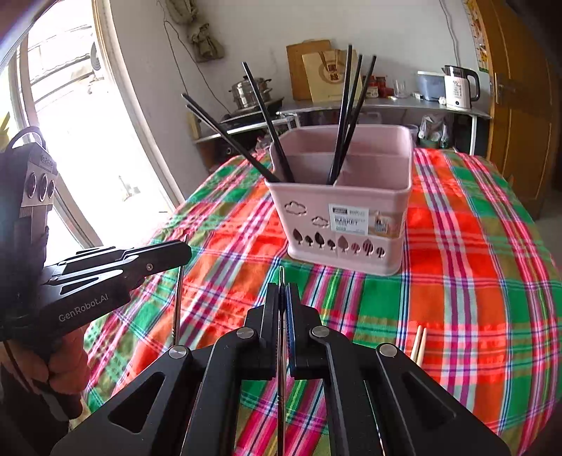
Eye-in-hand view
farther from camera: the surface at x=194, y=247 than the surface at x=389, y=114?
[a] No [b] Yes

[a]

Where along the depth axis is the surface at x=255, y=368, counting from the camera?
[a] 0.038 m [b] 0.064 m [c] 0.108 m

[b]

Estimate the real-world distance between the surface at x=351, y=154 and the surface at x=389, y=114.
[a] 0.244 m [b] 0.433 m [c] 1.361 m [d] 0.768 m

[c]

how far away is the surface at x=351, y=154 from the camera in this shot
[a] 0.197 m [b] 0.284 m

[a]

